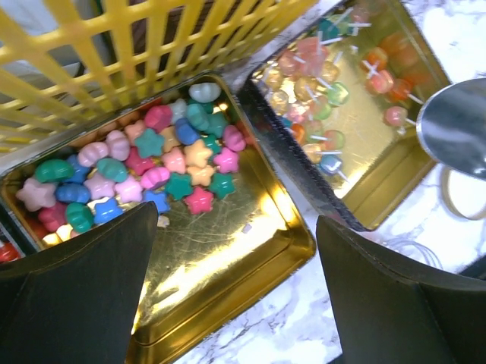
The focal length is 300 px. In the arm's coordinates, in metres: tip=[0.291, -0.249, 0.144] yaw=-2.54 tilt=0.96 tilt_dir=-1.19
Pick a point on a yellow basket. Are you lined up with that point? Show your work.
Yellow basket: at (231, 28)
Where the gripper would land if it went straight down: (200, 213)
Error right in the image ≈ 0.002 m
Error up in the image ≈ 0.105 m
Image right, in the arm's axes = (cos(yaw), sin(yaw)) = (cos(-2.54), sin(-2.54)) = (-0.824, -0.566)
Image up, in the arm's axes = (-sin(yaw), cos(yaw)) = (0.566, -0.824)
Move = error right · image right + error up · image up = 0.002 · (-0.824, -0.566) + 0.105 · (0.566, -0.824) = (0.058, -0.088) m
Target = tip + move = (0.291, -0.249) + (0.058, -0.088) = (0.349, -0.337) m
Distance to move = √(0.058² + (-0.088)²) = 0.105 m
Lined up (within 0.02 m)? 0.105 ≥ 0.02, so no
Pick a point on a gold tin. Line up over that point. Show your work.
Gold tin: at (216, 261)
Where the gripper would land if it went straight down: (200, 213)
Error right in the image ≈ 0.016 m
Error up in the image ≈ -0.044 m
Image right, in the arm's axes = (cos(yaw), sin(yaw)) = (cos(-2.54), sin(-2.54)) = (-0.824, -0.566)
Image up, in the arm's axes = (-sin(yaw), cos(yaw)) = (0.566, -0.824)
Move = error right · image right + error up · image up = 0.016 · (-0.824, -0.566) + (-0.044) · (0.566, -0.824) = (-0.038, 0.027) m
Target = tip + move = (0.291, -0.249) + (-0.038, 0.027) = (0.253, -0.222) m
Distance to move = √((-0.038)² + 0.027²) = 0.047 m
Lined up before the move (within 0.02 m)? 0.047 ≥ 0.02, so no
